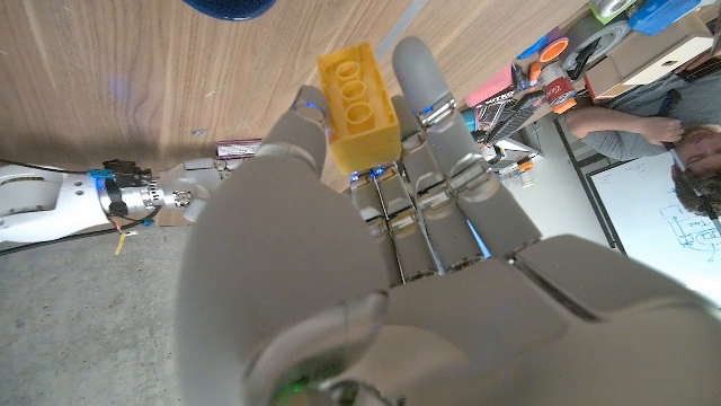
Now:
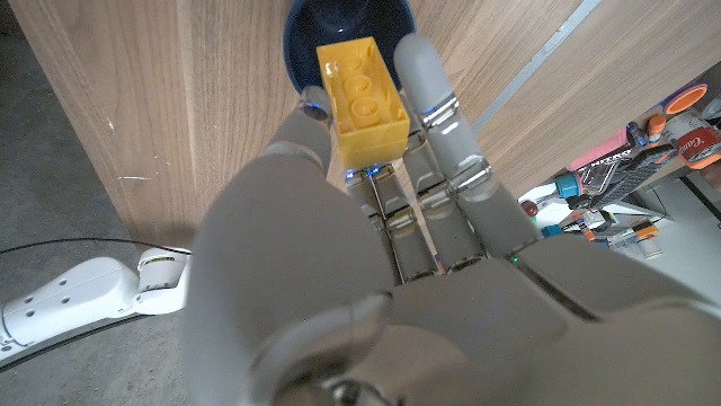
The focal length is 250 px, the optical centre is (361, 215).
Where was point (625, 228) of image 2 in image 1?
[512, 162]
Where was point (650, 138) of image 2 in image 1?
[530, 82]
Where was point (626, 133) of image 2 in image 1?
[511, 75]
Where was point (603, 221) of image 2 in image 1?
[494, 155]
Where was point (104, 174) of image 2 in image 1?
out of view
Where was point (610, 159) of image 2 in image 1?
[499, 98]
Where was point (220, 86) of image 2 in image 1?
out of view
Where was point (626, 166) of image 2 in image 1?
[513, 106]
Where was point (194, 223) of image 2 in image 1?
[65, 138]
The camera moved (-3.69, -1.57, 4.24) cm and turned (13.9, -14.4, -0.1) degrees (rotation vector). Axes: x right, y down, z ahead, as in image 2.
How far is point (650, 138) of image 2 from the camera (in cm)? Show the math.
Match in image 1: (530, 82)
Lens distortion: small, but non-square pixels can throw off triangulation
Depth ≈ 63.3 cm
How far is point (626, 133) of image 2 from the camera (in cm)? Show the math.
Match in image 1: (511, 75)
Lens distortion: small, but non-square pixels can throw off triangulation
Depth ≈ 57.8 cm
